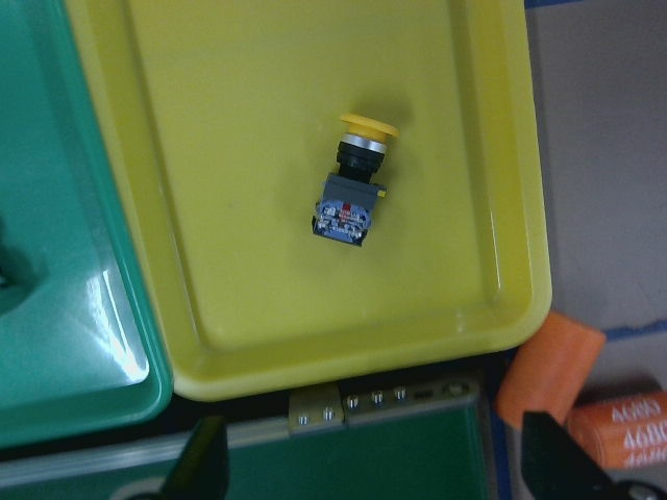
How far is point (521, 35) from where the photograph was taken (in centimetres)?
27.9

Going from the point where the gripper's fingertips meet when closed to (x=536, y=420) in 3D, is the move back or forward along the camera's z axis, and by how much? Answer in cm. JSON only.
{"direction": "back", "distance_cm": 2.4}

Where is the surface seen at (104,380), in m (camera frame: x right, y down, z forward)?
(-0.159, 0.090, 0.333)

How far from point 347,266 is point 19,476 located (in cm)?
23.5

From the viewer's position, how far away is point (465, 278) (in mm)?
335

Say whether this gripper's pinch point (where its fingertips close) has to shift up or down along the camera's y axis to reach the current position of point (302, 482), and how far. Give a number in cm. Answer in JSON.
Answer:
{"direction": "down", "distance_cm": 7.9}

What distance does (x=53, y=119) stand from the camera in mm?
303

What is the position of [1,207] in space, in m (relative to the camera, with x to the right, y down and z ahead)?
(-0.216, -0.027, 0.311)

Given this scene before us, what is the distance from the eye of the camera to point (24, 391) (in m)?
0.333

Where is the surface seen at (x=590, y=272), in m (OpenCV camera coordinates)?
(0.178, 0.016, 0.339)

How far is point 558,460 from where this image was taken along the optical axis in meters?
0.121

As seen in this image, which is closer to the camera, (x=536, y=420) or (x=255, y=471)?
(x=536, y=420)

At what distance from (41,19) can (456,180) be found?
0.915 ft

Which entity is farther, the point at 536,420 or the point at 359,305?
the point at 359,305

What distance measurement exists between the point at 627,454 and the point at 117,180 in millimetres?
358

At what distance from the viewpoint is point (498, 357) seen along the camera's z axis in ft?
1.118

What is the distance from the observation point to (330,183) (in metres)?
0.292

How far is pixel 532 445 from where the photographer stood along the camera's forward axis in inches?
5.41

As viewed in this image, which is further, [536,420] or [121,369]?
[121,369]

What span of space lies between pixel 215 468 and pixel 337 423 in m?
0.157

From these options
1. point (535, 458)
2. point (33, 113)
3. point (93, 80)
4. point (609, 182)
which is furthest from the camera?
point (609, 182)

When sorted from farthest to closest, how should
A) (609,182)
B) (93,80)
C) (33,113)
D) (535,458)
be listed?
(609,182)
(33,113)
(93,80)
(535,458)

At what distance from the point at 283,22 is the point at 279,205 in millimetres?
115

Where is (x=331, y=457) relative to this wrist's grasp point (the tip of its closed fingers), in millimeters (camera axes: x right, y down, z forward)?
(-14, 64, 123)

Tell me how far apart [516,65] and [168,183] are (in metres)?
0.226

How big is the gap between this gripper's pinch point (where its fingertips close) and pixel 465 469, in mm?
162

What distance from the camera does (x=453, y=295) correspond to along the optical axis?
33.7 centimetres
